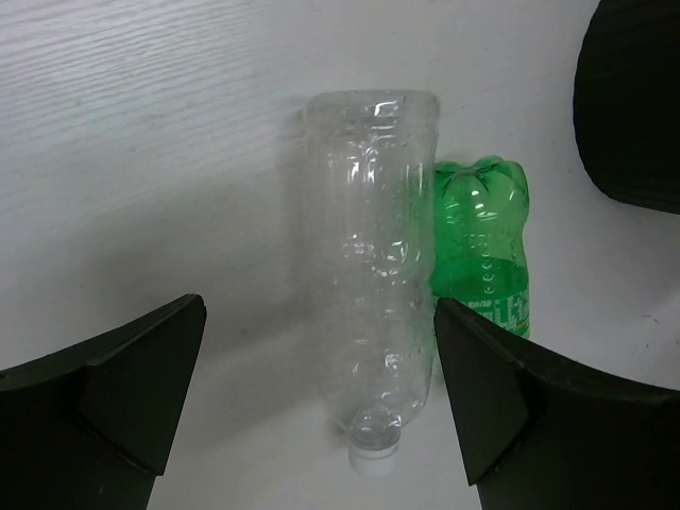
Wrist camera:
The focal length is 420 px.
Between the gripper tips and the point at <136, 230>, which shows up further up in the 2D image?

The point at <136, 230>.

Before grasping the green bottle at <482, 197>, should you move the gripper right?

Yes

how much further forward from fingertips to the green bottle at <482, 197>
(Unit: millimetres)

77 millimetres.

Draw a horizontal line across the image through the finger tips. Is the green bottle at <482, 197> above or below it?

Above.

